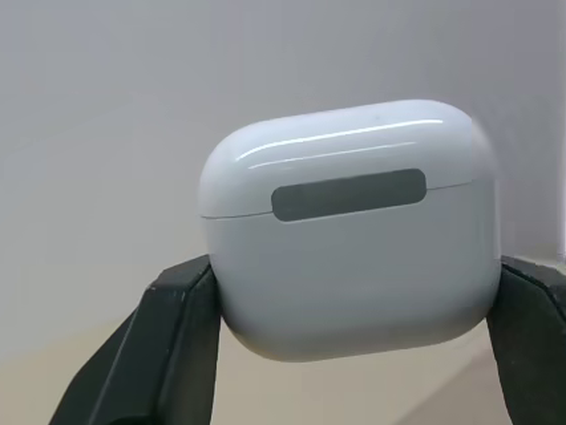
(1) Check whether the width of the white case at (350, 219) is under 7.5cm. Return a boolean.
Solution: true
(2) Give me the depth of the white case at (350, 219). Report lengths in centimeters. Tell me briefly.
Solution: Estimated at 8.4cm.
